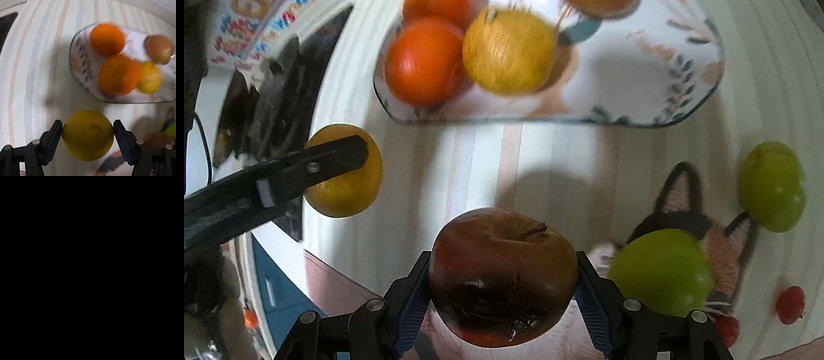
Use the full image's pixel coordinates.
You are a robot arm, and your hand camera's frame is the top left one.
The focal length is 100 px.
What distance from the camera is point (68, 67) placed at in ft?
0.618

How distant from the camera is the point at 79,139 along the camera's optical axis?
3.44 inches

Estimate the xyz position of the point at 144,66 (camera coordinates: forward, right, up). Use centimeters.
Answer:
(14.3, 8.7, 3.5)

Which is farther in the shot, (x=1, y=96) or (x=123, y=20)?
(x=123, y=20)

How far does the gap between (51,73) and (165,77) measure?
0.847ft

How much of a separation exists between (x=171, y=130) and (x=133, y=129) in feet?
0.296

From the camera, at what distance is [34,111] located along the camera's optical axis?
0.167 metres

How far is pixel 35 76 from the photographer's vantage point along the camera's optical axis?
178 mm

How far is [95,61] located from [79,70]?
3.9cm

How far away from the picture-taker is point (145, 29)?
0.780 feet

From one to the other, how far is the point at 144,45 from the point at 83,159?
258 millimetres

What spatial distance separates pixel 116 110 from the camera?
0.186 meters

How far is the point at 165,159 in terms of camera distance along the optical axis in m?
0.046

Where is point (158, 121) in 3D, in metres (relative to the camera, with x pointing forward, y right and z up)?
(0.194, 0.165, -0.076)

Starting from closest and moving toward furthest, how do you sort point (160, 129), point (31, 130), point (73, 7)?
1. point (31, 130)
2. point (160, 129)
3. point (73, 7)

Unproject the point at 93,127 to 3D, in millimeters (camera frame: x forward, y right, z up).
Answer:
(92, 6, -37)

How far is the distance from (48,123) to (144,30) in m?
0.335

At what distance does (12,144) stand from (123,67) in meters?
0.246

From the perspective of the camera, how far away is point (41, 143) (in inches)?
2.71

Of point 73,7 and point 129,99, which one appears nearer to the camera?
point 129,99

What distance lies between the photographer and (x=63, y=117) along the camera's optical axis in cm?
17.2

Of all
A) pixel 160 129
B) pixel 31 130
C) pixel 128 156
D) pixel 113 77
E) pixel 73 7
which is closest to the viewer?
pixel 128 156

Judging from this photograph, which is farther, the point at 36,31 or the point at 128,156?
the point at 36,31
